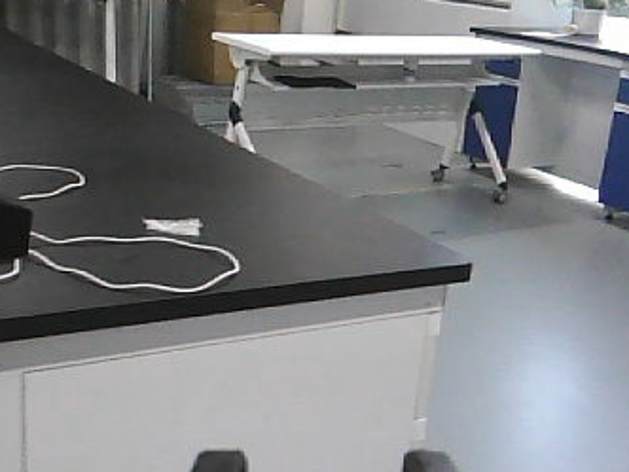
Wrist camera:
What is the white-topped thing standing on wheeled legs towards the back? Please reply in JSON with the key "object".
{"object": "table"}
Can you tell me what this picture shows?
It shows a lab-like room with a black-topped bench in front holding a white cord and a small crumpled white item, with other furniture on a grey floor behind it.
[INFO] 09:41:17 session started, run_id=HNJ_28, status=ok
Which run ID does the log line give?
The run ID in the log line is HNJ_28.
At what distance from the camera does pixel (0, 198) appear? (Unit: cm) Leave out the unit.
36.8
